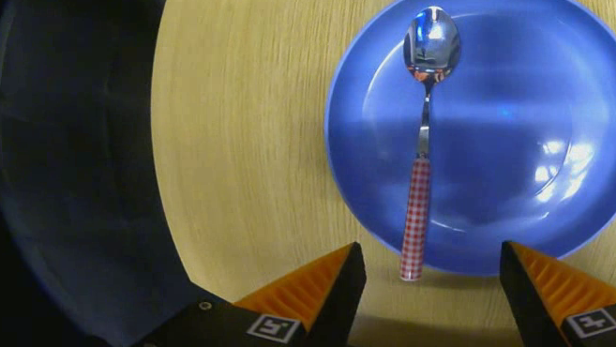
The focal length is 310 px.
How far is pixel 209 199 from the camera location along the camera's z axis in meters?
0.372

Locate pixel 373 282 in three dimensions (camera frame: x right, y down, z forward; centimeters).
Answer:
(5.2, 11.9, 27.1)

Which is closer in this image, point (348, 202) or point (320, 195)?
point (348, 202)

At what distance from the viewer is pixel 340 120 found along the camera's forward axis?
21.1 centimetres

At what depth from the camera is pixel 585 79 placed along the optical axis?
12.4 cm

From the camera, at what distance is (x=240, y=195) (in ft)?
1.095

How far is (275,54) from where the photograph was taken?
10.38 inches

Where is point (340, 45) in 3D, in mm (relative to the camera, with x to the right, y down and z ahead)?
(20, -114, 224)

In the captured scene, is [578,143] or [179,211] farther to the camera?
[179,211]

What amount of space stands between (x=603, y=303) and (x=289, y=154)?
10.05 inches

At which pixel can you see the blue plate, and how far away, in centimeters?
[534, 96], 14.9 centimeters

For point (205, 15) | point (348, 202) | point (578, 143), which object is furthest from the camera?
point (205, 15)

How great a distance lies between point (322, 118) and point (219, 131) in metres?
0.136

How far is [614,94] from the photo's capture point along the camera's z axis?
110 millimetres

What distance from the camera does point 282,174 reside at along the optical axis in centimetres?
29.0

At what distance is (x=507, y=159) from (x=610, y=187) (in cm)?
7.6

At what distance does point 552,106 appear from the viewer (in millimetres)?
144

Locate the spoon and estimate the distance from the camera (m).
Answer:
(424,138), 0.194 m

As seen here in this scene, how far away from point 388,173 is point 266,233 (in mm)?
167
